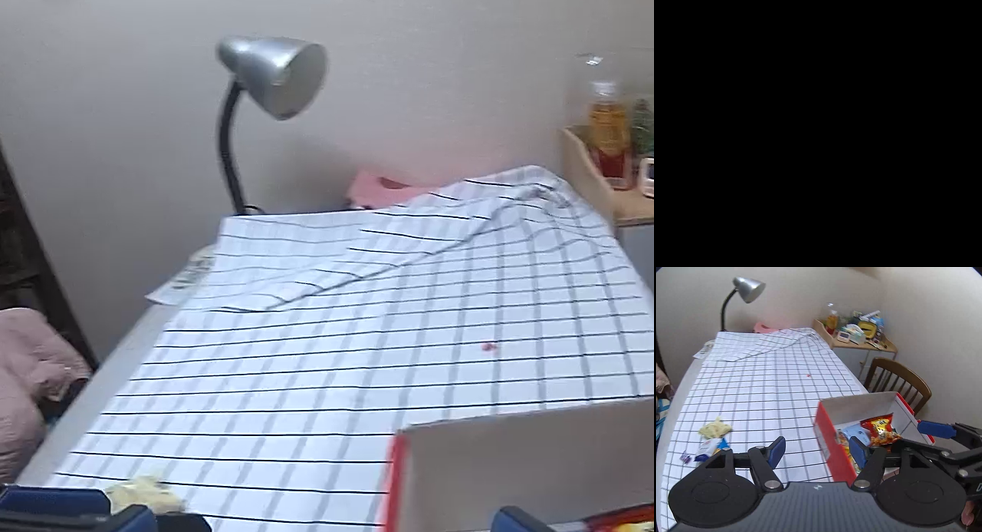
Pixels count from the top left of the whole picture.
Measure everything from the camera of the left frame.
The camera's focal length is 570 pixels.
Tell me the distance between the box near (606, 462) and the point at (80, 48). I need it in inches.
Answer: 50.3
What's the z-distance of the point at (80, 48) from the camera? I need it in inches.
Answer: 45.5
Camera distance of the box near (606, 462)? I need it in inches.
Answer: 13.6
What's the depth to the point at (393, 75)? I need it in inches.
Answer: 43.0
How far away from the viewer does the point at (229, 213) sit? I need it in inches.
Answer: 49.9
